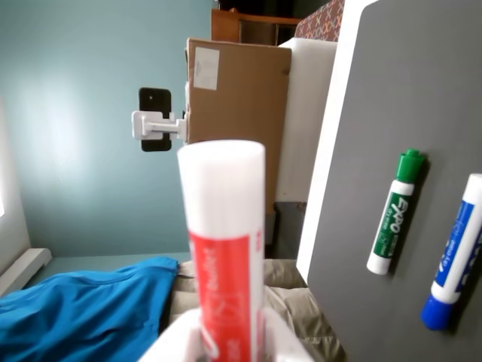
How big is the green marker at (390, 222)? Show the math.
True size ≈ 11.8 cm
Opposite edges: (375, 273), (414, 149)
Size in pixels = √((414 - 375)² + (273 - 149)²) = 130 px
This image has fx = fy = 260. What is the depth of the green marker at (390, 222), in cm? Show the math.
Distance from the camera = focal length × true size / size in pixels = 260 × 11.8 / 130 = 23.6 cm
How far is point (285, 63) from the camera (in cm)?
55.4
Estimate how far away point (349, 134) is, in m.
0.316
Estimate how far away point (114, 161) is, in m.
2.573
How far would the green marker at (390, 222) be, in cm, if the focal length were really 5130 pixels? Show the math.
Distance from the camera = focal length × true size / size in pixels = 5130 × 11.8 / 130 = 465.6 cm
